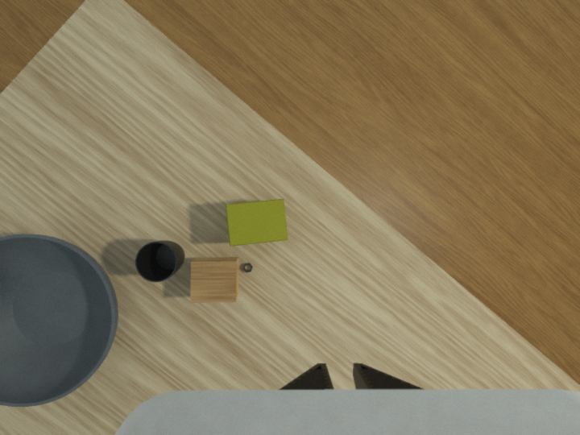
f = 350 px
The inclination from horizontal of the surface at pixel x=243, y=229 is 0 deg.
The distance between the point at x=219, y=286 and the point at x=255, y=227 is 9 cm.
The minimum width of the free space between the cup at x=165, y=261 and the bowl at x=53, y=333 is 4 cm.
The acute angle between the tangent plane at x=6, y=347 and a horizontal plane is 34 deg.
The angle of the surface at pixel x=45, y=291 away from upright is 90 deg.
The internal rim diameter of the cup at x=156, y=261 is 5 cm.
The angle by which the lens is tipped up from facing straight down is 5 deg.
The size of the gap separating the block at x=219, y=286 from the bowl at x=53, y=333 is 9 cm.
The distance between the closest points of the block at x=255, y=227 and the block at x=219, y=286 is 2 cm.
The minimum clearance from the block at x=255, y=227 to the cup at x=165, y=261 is 7 cm.
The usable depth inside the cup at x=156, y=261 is 7 cm.
